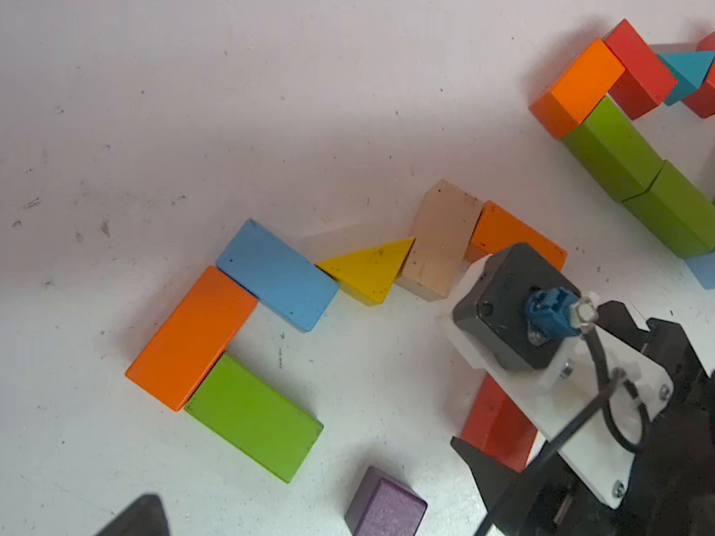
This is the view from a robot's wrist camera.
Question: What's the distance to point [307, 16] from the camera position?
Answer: 33.0 centimeters

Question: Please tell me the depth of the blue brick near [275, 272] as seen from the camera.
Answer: 28.0 centimeters

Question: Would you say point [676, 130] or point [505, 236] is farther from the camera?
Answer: point [676, 130]

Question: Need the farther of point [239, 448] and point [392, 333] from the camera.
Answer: point [392, 333]

